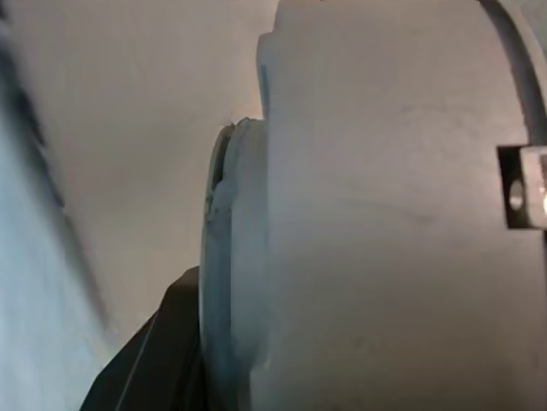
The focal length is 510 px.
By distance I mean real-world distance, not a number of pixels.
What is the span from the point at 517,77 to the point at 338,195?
30 millimetres

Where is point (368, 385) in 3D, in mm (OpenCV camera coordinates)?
(11, 21, 57)

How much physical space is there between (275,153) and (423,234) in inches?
0.80

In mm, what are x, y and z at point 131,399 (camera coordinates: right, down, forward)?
(-18, 25, 64)

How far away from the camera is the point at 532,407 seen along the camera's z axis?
5.8 centimetres

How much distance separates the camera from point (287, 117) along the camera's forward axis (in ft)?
0.21

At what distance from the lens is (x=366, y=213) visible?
0.196 feet

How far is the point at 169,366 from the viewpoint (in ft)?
0.22

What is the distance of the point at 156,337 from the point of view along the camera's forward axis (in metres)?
0.07

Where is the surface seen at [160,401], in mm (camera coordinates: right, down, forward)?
(-14, 24, 63)

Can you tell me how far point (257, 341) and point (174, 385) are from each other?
1.2 centimetres

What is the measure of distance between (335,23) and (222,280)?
39mm

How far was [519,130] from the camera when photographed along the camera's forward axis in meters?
0.06

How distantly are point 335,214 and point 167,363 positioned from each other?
0.03m

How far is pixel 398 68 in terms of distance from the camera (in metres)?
0.07

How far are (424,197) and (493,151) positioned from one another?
1.1cm

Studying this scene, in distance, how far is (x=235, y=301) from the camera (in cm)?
6.7

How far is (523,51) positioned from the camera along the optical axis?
0.220 ft
